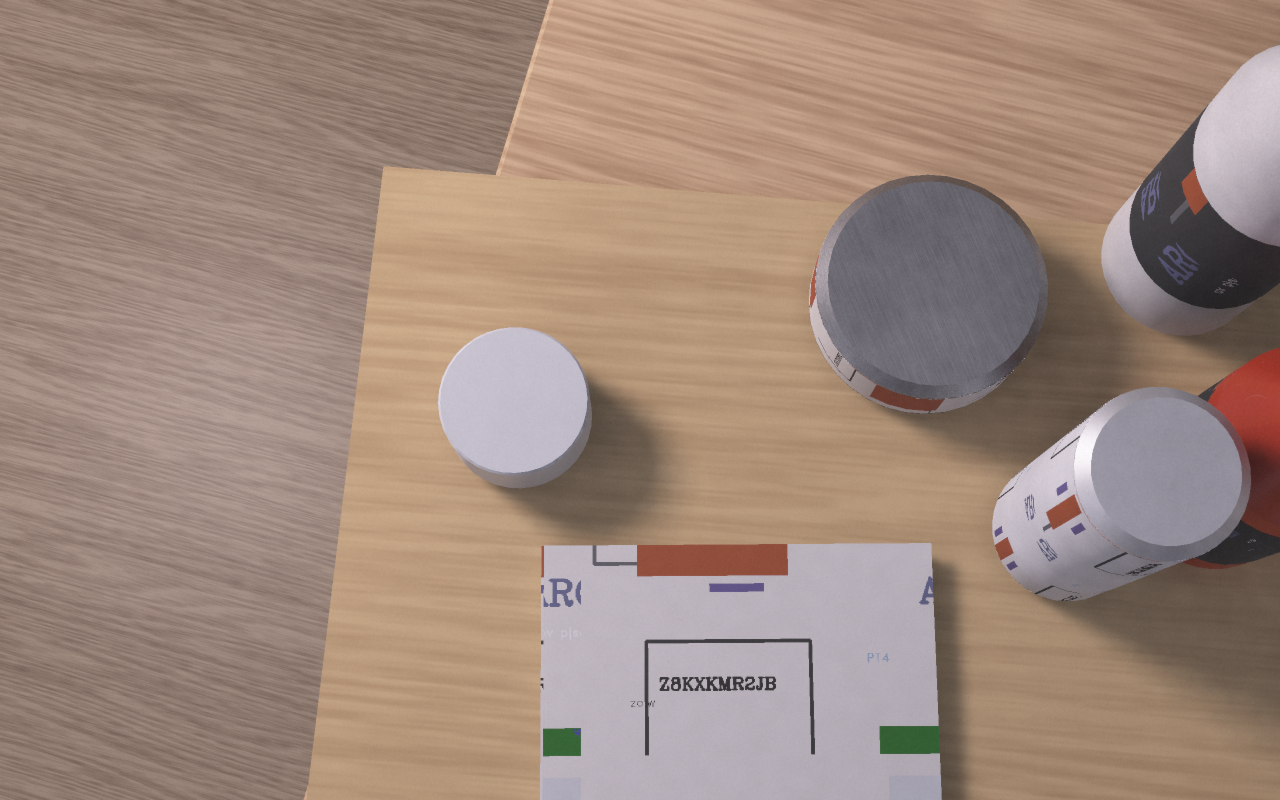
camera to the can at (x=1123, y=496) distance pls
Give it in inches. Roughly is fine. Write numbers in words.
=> Twenty inches
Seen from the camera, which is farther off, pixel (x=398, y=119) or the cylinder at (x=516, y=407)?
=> Pixel (x=398, y=119)
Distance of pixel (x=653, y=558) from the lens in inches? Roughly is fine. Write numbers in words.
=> Twenty-five inches
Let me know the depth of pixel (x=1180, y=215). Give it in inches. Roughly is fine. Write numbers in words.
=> Twenty-three inches
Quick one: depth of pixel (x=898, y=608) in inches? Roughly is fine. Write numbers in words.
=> Twenty-five inches
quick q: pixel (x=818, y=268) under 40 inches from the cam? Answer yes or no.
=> Yes
